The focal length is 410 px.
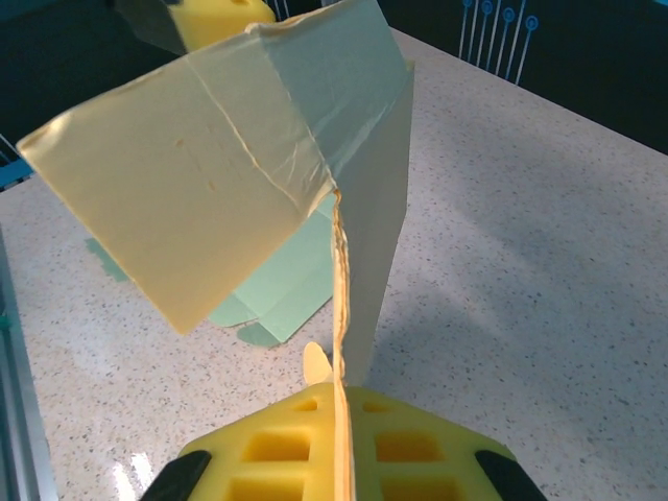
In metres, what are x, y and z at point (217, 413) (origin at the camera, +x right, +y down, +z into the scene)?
(-0.105, 0.142, 0.364)

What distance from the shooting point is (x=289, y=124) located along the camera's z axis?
87 mm

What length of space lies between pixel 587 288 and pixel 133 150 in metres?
0.42

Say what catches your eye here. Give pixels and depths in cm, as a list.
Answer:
- blank (262, 157): 8.2 cm

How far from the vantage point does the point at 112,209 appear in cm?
6.6

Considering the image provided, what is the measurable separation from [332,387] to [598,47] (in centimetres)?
55.7

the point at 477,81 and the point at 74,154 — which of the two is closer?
the point at 74,154

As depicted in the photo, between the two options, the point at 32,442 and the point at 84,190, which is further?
the point at 32,442

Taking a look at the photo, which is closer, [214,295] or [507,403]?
[214,295]

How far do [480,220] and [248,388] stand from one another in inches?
11.73

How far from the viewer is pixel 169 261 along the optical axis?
0.07 meters

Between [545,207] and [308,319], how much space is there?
0.29 m

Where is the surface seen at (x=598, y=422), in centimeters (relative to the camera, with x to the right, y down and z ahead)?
(20.7, 13.2, 31.8)

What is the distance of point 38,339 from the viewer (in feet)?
1.44

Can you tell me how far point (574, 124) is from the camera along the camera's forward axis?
0.52 metres

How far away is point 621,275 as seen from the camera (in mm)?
388

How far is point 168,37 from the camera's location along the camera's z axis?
0.17 metres

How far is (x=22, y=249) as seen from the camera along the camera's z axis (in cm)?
52.5
